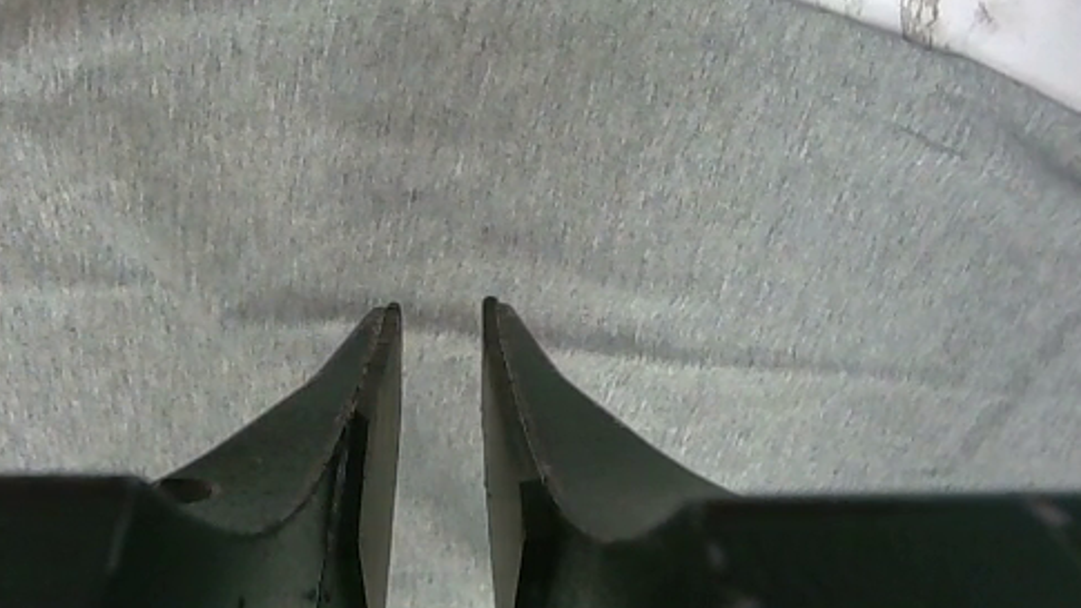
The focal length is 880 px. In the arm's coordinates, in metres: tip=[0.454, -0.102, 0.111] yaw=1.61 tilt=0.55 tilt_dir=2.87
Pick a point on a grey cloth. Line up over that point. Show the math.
Grey cloth: pixel (119, 85)
Where the gripper would land: (375, 160)
Gap right in the image ~ -0.064 m
Gap up in the image ~ 0.025 m
Image right, in the arm's axes = (cos(yaw), sin(yaw)) = (cos(1.61), sin(1.61)) = (-0.039, 0.999)
Image up, in the arm's axes = (-sin(yaw), cos(yaw)) = (-0.999, -0.039)
Move = gap right * image right + gap up * image up = -0.064 * (-0.039, 0.999) + 0.025 * (-0.999, -0.039) = (-0.022, -0.065) m
New position = tip + move = (0.454, -0.102) + (-0.022, -0.065) = (0.432, -0.167) m
Distance to move = sqrt((-0.022)**2 + (-0.065)**2) = 0.069 m
Lined up already (within 0.02 m)? 0.069 >= 0.02, so no
